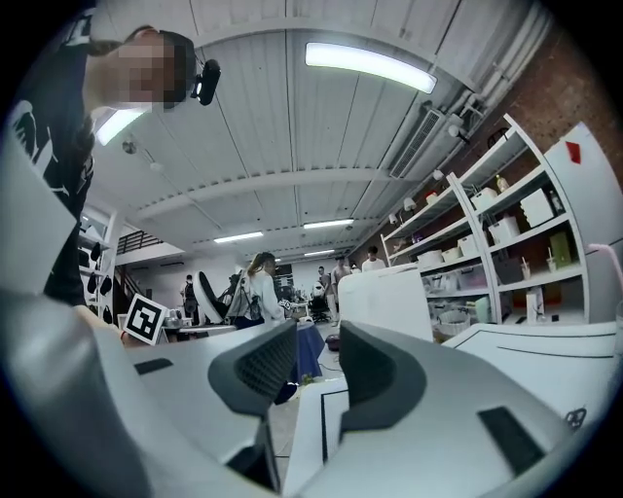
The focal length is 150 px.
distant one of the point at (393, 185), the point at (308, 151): the point at (393, 185)
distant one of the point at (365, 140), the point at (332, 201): the point at (332, 201)
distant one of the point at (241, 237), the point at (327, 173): the point at (241, 237)
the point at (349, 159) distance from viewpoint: 209 centimetres
